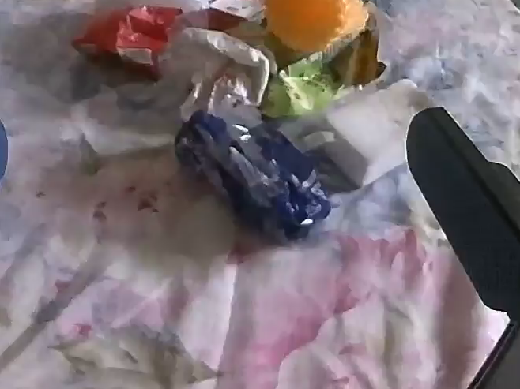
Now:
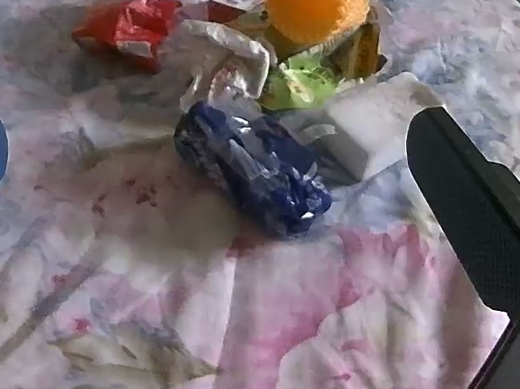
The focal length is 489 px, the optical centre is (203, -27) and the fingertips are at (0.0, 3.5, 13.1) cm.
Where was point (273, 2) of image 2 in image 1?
[273, 10]
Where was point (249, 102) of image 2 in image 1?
[249, 109]
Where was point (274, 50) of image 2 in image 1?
[274, 58]
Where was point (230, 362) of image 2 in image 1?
[230, 366]
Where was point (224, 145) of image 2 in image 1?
[224, 152]
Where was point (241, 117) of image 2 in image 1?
[241, 125]
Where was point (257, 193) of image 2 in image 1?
[256, 200]
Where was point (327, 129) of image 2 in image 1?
[326, 136]
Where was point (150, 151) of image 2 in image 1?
[151, 157]
